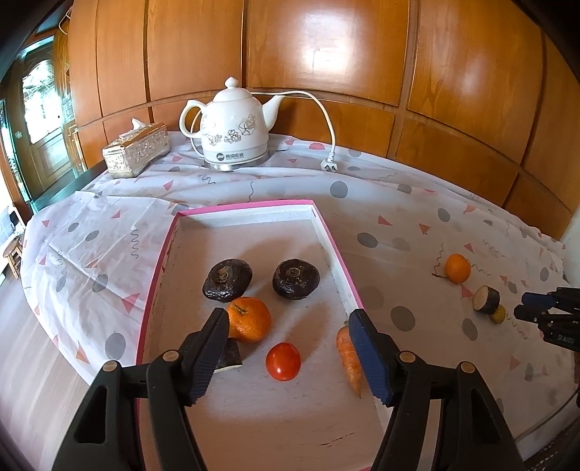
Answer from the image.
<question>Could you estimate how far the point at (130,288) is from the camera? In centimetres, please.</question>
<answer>Approximately 20.9 centimeters.</answer>
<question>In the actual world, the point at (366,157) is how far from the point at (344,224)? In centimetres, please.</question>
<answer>Approximately 25.5 centimeters.</answer>
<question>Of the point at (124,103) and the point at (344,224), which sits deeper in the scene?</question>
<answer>The point at (124,103).</answer>
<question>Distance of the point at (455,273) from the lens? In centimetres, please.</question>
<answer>Approximately 23.0 centimeters.</answer>
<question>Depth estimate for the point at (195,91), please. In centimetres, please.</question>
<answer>Approximately 47.4 centimeters.</answer>
